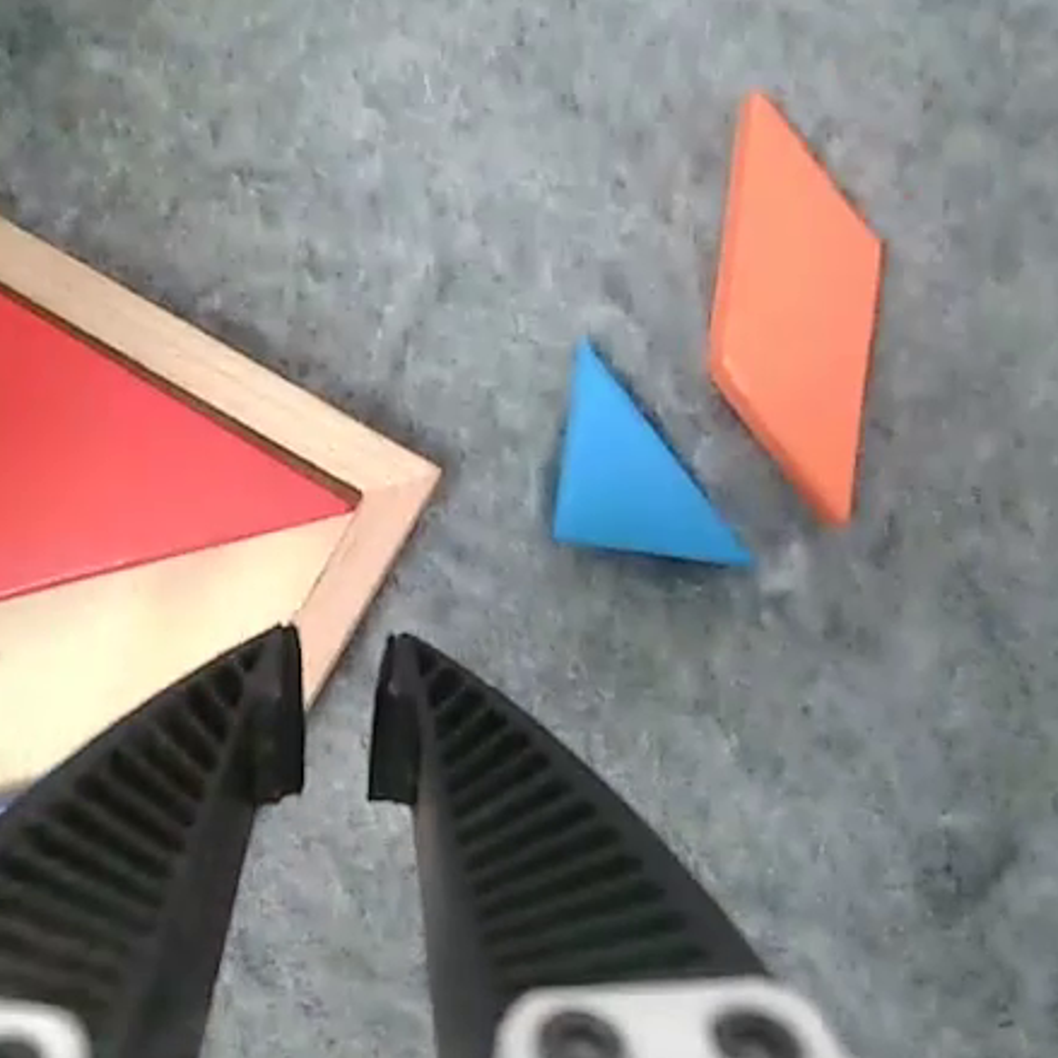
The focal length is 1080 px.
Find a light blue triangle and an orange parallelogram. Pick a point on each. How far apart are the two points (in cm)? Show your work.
Light blue triangle: at (632, 483), depth ≈ 18.4 cm
Orange parallelogram: at (801, 300), depth ≈ 18.3 cm
Offset across the image ≈ 4.2 cm
Depth offset = 18.4 − 18.3 = 0.1 cm
Total distance = √(offset across the image² + depth offset²) = √(4.2² + 0.1²) = 4.2 cm
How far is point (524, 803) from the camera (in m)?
0.10
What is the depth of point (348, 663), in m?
0.19
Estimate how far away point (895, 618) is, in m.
0.19
